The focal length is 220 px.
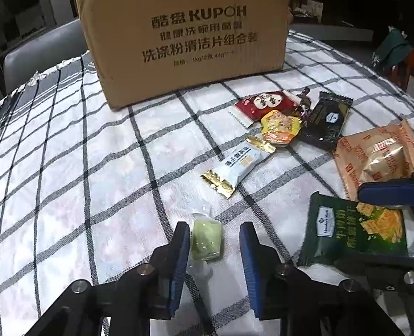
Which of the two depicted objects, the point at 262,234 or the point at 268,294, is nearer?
the point at 268,294

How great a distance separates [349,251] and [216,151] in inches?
4.98

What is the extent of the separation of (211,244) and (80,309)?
0.08 meters

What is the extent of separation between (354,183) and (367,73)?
277mm

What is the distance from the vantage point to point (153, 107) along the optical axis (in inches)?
9.39

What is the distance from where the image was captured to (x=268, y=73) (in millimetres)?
277

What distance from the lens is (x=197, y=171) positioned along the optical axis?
173 millimetres

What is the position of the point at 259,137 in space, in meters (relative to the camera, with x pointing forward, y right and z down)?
(0.190, 0.046, -0.027)

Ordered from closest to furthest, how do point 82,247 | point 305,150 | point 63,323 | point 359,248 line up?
point 63,323, point 359,248, point 82,247, point 305,150

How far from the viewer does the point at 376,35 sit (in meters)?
2.29

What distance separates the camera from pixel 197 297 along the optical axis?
112 mm

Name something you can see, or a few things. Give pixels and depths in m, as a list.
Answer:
- black packet [326,121]: 0.189 m
- cardboard box [184,31]: 0.199 m
- yellow packet [280,127]: 0.174 m
- checked tablecloth [79,157]: 0.197 m
- small green candy [205,240]: 0.126 m
- white bar [239,166]: 0.161 m

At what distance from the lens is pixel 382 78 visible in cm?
26.9

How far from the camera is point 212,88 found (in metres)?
0.26

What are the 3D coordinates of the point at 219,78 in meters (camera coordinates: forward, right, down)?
(0.258, 0.014, -0.109)

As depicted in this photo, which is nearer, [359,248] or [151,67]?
[359,248]

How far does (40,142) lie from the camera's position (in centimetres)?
22.6
